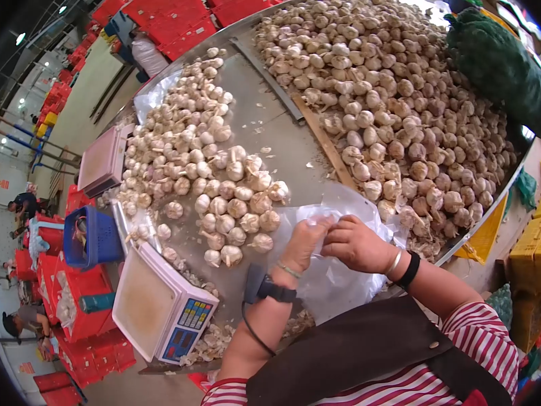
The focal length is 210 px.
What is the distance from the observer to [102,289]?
82.7 cm

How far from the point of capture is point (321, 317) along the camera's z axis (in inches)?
17.75

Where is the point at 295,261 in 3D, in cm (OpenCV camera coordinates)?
(4.3, 10.0, 34.7)

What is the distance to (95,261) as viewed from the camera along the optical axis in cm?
50.9

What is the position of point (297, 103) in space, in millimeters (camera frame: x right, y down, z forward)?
(82, -302, 574)

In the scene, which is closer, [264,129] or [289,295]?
[289,295]

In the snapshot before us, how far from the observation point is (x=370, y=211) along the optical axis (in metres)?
0.395

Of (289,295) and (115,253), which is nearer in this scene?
(289,295)

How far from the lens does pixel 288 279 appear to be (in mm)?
342

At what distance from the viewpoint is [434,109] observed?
425 mm

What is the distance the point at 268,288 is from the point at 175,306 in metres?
0.318

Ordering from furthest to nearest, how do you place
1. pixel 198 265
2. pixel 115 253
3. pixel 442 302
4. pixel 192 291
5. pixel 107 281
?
pixel 107 281, pixel 115 253, pixel 198 265, pixel 192 291, pixel 442 302

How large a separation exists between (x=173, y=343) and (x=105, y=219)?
20.27 inches

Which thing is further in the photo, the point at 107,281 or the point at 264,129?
the point at 107,281

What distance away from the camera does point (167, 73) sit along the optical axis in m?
0.764

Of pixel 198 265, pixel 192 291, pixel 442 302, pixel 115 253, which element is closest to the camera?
pixel 442 302

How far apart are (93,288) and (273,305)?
113.5 centimetres

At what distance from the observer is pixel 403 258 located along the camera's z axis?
29.8 cm

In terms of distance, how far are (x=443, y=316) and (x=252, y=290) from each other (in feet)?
1.205

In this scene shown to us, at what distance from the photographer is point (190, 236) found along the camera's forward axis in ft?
2.001

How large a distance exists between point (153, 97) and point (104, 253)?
2.237ft

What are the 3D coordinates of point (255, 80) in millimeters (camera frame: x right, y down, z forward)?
(-55, -440, 651)

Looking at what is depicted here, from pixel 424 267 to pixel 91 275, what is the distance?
1514mm
